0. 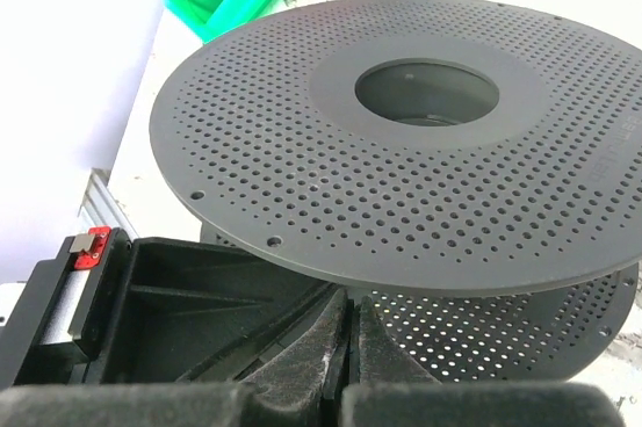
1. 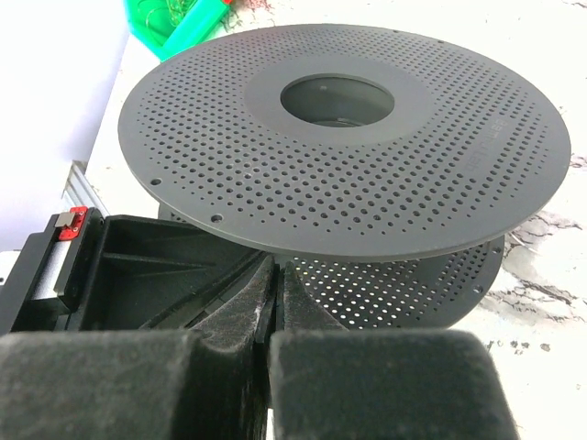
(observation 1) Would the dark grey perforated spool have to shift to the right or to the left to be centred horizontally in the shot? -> Left.
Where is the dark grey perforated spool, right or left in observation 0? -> Right.
